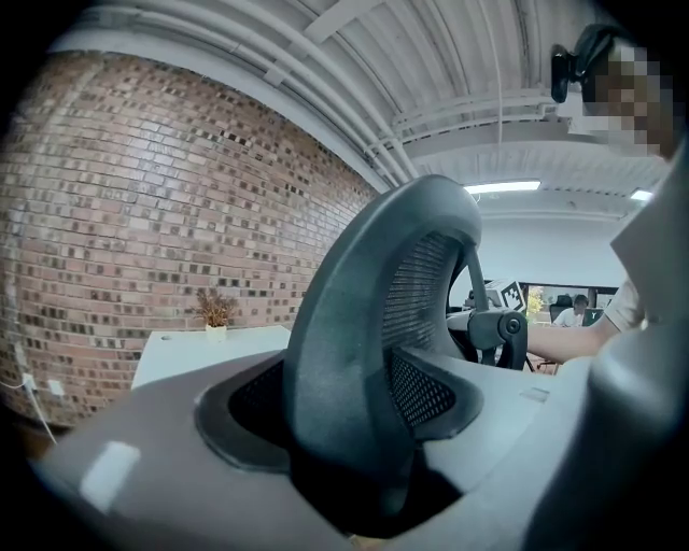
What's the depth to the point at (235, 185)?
801 mm
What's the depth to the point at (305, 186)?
1196 mm
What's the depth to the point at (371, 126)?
1263 mm
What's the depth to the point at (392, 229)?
77 mm
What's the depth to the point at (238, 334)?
802 mm
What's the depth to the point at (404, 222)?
80 mm
